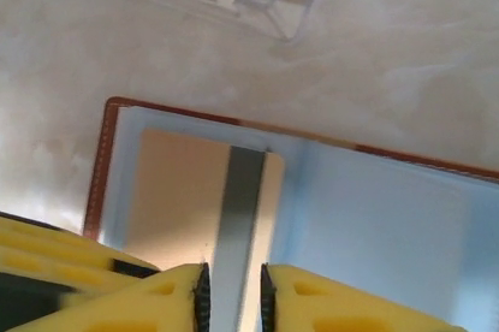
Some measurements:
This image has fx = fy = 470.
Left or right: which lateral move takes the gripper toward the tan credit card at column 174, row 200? Left
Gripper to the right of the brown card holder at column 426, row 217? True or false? False
